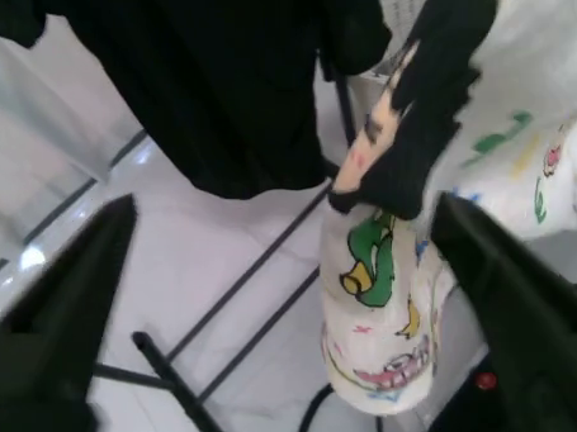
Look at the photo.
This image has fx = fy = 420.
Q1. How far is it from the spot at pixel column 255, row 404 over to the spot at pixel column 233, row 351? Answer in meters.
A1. 0.141 meters

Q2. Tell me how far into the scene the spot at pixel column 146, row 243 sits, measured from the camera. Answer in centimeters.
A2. 127.7 centimeters

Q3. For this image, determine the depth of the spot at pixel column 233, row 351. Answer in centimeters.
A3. 105.6 centimeters

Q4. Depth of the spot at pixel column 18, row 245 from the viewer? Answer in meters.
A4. 1.341 meters

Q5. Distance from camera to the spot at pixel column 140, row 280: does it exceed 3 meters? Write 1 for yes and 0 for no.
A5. 0

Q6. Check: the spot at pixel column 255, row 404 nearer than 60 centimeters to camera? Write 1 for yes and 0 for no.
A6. 0

